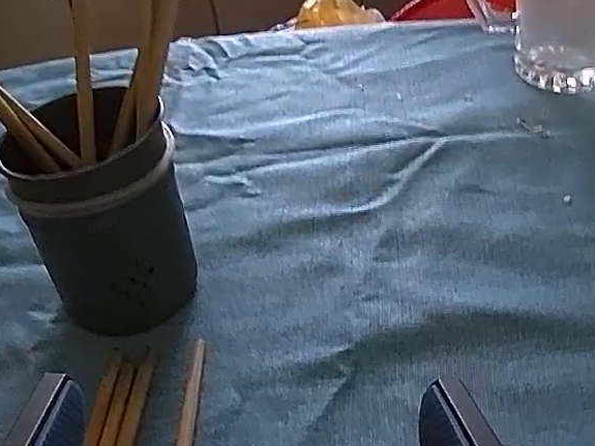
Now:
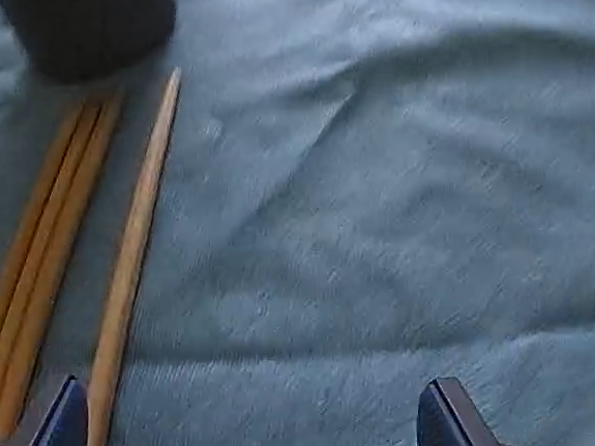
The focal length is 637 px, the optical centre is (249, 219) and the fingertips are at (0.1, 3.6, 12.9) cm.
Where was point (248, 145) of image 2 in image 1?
[265, 414]
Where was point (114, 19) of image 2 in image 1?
[147, 288]
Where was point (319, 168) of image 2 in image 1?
[323, 438]
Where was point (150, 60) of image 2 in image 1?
[176, 323]
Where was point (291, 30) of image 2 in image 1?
[297, 306]
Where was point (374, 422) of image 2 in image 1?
out of view
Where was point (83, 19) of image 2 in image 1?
[120, 286]
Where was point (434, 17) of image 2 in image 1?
[417, 299]
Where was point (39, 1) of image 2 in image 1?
[81, 267]
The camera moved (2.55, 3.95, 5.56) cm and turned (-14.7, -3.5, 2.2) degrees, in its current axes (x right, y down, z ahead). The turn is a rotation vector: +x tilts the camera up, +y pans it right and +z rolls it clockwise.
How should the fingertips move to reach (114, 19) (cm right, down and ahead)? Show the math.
In image 1: (147, 288)
Lens distortion: too large to triangulate
Estimated depth: about 24.9 cm
Right of the camera: about -5.6 cm
Down from the camera: about -8.3 cm
From the fingertips = (right, down, depth) - fingertips = (-5.6, -8.3, 24.9) - (0.1, 3.6, 12.9) = (-5.7, -11.9, 12.0) cm
Is that point where the fingertips would close? no
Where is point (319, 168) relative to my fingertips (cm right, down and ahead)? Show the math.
In image 1: (323, 438)
Lens distortion: too large to triangulate
Estimated depth: about 20.5 cm
Right of the camera = (x - centre x) * depth / focal length = (319 - 249) * 20.5 / 637 = 2.3 cm
Down from the camera = (y - centre y) * depth / focal length = (168 - 219) * 20.5 / 637 = -1.6 cm
From the fingertips = (right, down, depth) - fingertips = (2.3, -1.6, 20.5) - (0.1, 3.6, 12.9) = (2.2, -5.2, 7.6) cm
Is that point where the fingertips would close? no
